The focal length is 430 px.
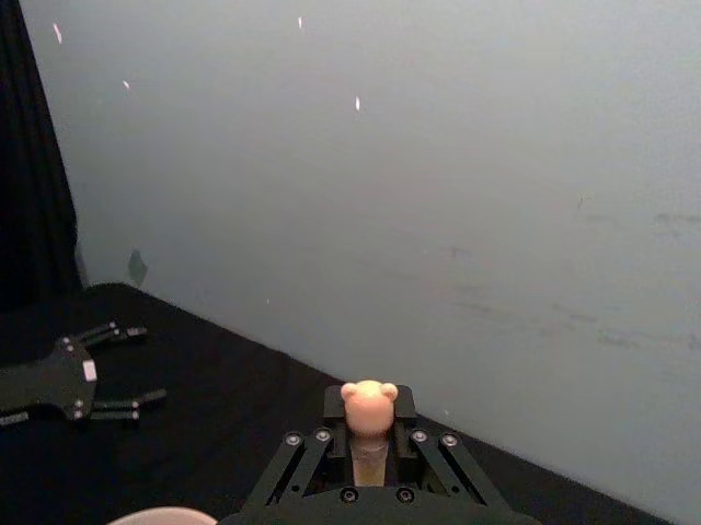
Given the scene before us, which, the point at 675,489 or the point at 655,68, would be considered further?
the point at 675,489

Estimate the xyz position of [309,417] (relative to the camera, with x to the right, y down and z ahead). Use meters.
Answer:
(-0.046, 0.187, 0.519)

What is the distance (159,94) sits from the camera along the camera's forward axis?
2.117 feet

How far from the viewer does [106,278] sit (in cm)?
89.7

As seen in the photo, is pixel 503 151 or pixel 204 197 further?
pixel 204 197

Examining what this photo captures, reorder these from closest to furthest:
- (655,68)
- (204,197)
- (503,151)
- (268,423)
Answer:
(655,68) → (503,151) → (268,423) → (204,197)

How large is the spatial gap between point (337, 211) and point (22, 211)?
0.698m

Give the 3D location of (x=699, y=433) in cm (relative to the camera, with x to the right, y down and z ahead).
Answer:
(31.1, 15.2, 37.9)

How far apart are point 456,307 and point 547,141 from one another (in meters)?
0.193

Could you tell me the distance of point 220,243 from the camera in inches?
26.12

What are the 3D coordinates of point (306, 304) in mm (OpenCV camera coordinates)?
(-58, 58, 601)

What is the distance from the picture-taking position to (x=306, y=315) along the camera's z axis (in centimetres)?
60.6

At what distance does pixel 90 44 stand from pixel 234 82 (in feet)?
1.099

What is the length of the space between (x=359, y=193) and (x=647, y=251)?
0.287 metres

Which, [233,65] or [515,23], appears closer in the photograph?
[515,23]

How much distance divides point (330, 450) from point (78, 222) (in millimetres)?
957

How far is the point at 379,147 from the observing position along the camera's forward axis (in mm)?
471

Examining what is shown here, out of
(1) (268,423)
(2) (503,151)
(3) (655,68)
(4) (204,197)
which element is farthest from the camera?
(4) (204,197)

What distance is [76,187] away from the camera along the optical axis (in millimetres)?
860

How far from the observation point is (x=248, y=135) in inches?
22.49

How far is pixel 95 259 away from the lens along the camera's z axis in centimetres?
90.1

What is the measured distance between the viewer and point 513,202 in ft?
1.347

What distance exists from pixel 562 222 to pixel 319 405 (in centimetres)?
34.9
